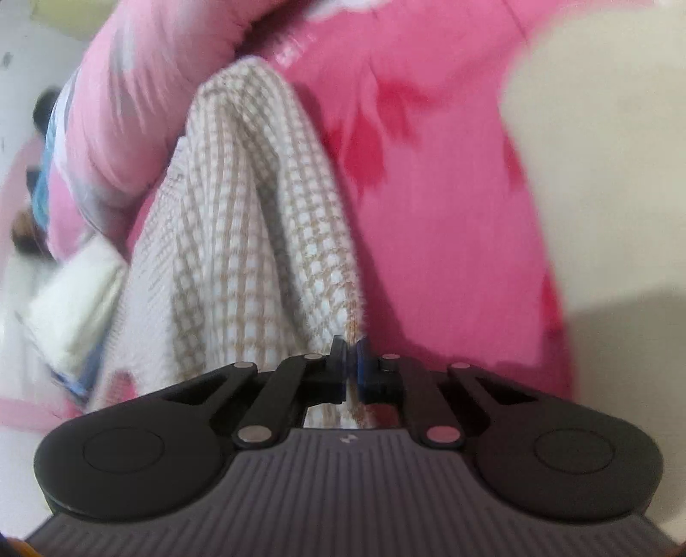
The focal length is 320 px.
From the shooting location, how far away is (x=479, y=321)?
0.462 feet

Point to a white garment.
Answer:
(68, 300)

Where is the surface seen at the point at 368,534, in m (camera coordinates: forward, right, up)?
(0.034, 0.003, -0.039)

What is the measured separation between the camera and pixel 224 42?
365mm

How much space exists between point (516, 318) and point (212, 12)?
479 mm

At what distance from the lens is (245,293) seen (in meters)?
0.161

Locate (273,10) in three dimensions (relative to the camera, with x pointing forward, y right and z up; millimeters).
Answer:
(369, -112, 392)

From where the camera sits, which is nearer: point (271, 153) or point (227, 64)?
point (271, 153)

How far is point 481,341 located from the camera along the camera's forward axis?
13.8 centimetres

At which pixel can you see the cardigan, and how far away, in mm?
(257, 240), 172 mm

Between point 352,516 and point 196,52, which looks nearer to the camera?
point 352,516

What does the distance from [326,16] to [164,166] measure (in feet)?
1.333

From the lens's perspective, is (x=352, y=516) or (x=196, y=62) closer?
(x=352, y=516)

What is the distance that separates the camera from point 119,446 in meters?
0.045

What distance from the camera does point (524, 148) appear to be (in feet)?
0.454

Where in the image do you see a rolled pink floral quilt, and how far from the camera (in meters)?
(142, 98), 0.375 meters

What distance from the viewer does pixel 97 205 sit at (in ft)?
1.654

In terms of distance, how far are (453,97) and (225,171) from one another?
148 millimetres

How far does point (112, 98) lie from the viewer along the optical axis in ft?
1.167

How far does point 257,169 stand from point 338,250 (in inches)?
3.52
